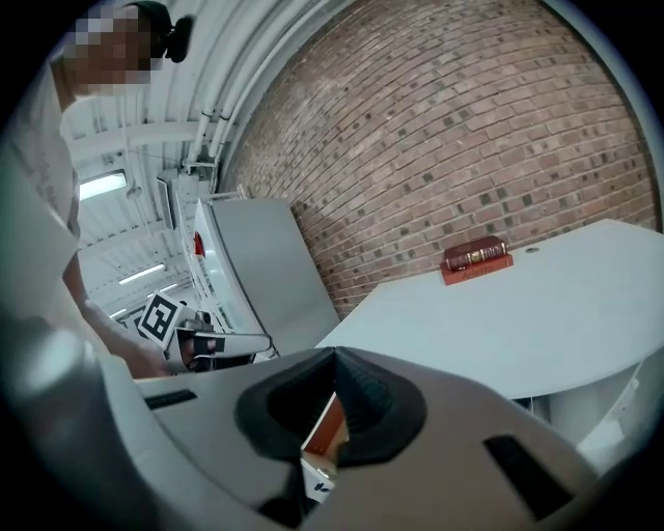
point column 249, row 207 depth from viewpoint: 80.4 centimeters.
point column 443, row 343 depth value: 27.6 centimeters.
less depth (point column 244, row 254 vs point column 315, row 307): Point column 244, row 254.
point column 249, row 269 or point column 366, row 330 in front: Point column 366, row 330.
depth at point column 355, row 136: 66.2 centimeters.
